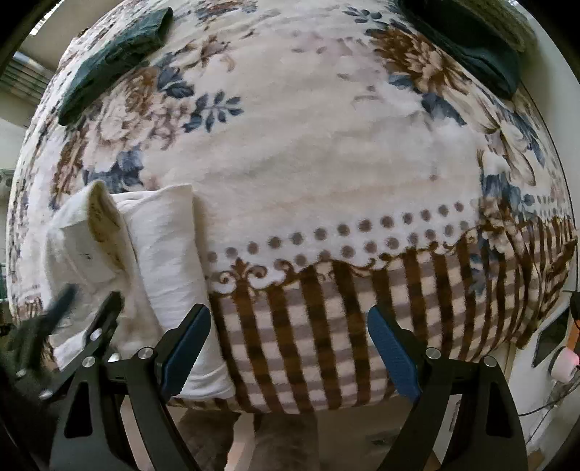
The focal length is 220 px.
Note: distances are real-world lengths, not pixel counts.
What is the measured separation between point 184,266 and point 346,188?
0.148m

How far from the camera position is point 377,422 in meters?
0.478

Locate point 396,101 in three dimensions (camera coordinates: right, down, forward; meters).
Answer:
(0.104, -0.139, 0.165)

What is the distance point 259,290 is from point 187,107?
0.201 meters

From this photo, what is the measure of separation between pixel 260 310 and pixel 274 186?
10.4cm

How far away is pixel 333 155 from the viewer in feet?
0.566

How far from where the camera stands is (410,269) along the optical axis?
0.167 metres

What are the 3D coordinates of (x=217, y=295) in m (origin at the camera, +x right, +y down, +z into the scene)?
(-0.063, 0.044, 0.189)

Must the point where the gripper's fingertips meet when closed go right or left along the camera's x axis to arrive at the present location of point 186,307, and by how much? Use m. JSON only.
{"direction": "left", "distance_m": 0.088}

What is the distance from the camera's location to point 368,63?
166 mm

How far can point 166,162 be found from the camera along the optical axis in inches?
7.46

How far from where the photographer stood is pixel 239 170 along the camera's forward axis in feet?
0.596

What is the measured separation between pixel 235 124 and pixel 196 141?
4.1 cm

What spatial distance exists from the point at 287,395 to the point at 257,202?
183mm

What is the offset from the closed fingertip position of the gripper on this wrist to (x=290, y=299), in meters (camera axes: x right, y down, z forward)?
(0.001, 0.007, 0.051)

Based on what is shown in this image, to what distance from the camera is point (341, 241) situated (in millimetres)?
173

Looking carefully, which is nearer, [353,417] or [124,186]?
[124,186]

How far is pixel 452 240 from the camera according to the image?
162mm

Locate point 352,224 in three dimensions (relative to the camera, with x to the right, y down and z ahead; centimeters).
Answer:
(5.0, -1.7, 17.2)

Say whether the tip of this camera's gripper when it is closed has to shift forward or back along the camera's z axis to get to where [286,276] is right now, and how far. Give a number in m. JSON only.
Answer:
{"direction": "forward", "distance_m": 0.051}

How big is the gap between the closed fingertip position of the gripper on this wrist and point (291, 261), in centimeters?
5.5

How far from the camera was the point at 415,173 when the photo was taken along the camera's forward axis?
16.5 centimetres

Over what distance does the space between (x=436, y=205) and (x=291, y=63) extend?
7.76 inches

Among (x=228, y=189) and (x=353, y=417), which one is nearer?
(x=228, y=189)
